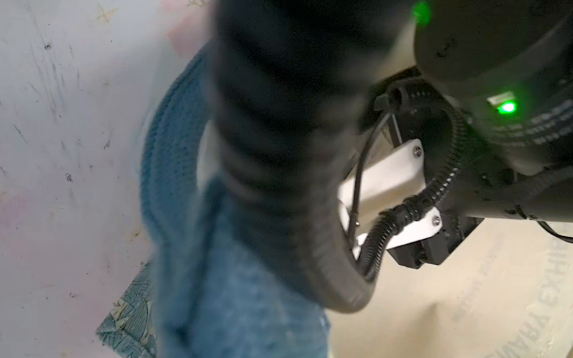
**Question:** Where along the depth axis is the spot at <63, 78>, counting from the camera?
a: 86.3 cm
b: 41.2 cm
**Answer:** b: 41.2 cm

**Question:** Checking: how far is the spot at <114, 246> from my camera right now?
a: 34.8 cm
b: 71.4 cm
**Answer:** a: 34.8 cm

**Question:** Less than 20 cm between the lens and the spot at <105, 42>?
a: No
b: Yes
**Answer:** a: No

